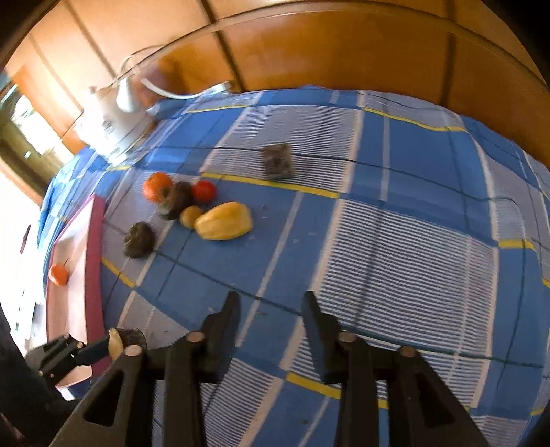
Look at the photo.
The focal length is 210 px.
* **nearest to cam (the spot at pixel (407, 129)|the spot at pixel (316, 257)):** the spot at pixel (316, 257)
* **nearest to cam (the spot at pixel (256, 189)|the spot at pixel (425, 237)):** the spot at pixel (425, 237)
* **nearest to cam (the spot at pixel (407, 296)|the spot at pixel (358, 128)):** the spot at pixel (407, 296)
